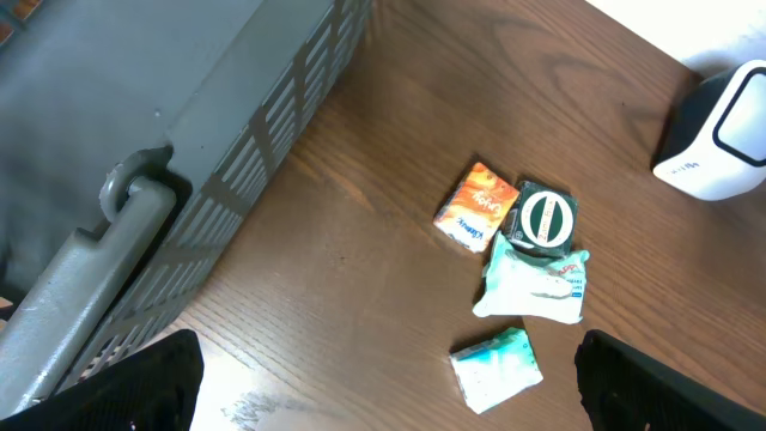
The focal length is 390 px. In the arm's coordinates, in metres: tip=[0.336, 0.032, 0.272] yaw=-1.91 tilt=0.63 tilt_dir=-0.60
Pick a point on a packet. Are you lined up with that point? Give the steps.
Packet: pixel (535, 285)
Spot straight below the gripper: (328, 295)
Offset right in the image ≈ 0.190 m
Offset up in the image ≈ 0.012 m
Image right, in the arm's axes = (cos(yaw), sin(yaw)) = (cos(-1.91), sin(-1.91)) = (-0.333, -0.943)
Image up, in the arm's axes = (-sin(yaw), cos(yaw)) = (0.943, -0.333)
Move = offset right × image right + offset up × image up = 0.190 × (-0.333, -0.943) + 0.012 × (0.943, -0.333) = (-0.052, -0.183) m
New position = tip + move = (0.336, 0.032) + (-0.052, -0.183) = (0.284, -0.151) m
Length of the move = √((-0.052)² + (-0.183)²) = 0.190 m
Lined up (within 0.02 m)? 0.190 ≥ 0.02, so no
